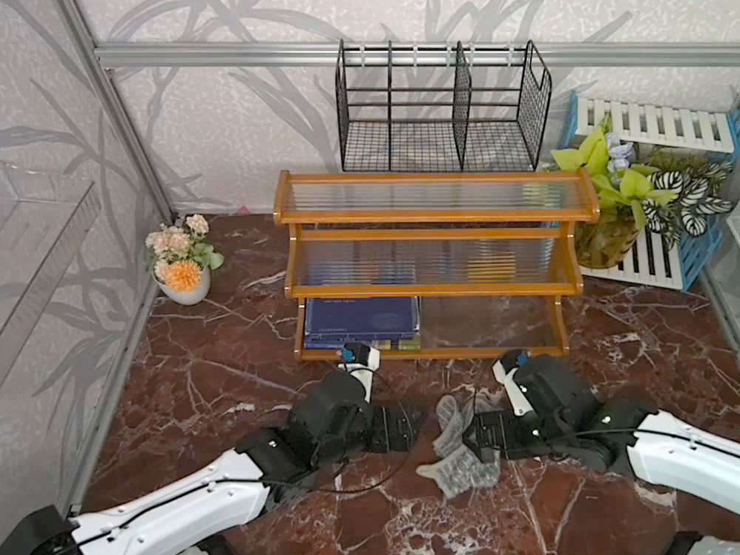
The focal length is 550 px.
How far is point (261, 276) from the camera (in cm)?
112.3
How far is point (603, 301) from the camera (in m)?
1.08
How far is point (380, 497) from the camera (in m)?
0.85
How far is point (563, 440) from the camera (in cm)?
67.6
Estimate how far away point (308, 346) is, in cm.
98.6
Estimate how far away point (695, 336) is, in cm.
103.1
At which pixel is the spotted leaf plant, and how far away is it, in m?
(698, 199), 0.899 m
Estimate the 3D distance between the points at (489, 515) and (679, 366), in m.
0.45
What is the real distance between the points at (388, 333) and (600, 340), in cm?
40.0
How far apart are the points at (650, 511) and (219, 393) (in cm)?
72.8
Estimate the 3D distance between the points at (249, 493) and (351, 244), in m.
0.63
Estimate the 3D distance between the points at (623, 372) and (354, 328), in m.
0.49
